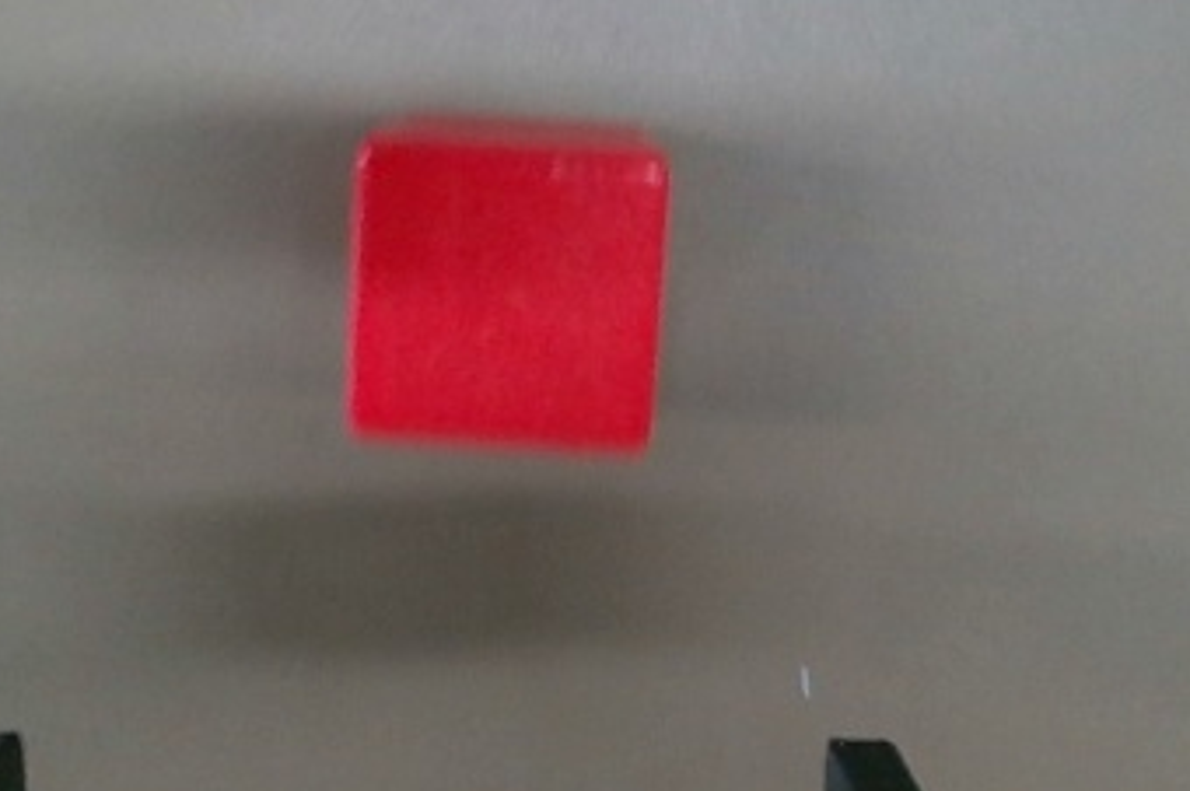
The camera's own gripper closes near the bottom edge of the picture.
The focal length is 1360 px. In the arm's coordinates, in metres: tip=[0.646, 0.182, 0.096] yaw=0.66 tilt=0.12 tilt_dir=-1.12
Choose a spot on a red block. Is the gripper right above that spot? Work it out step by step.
Red block: pixel (509, 250)
Going straight down, the gripper lands at: (475, 462)
Gap right in the image ≈ 0.008 m
Gap up in the image ≈ 0.052 m
Image right, in the arm's axes = (cos(yaw), sin(yaw)) = (cos(0.66), sin(0.66)) = (0.790, 0.613)
Image up, in the arm's axes = (-sin(yaw), cos(yaw)) = (-0.613, 0.790)
Move = gap right · image right + gap up · image up = 0.008 · (0.790, 0.613) + 0.052 · (-0.613, 0.790) = (-0.026, 0.046) m
New position = tip + move = (0.646, 0.182) + (-0.026, 0.046) = (0.620, 0.228) m
Length of the move = √((-0.026)² + 0.046²) = 0.053 m
Lined up (within 0.02 m)? 0.053 ≥ 0.02, so no
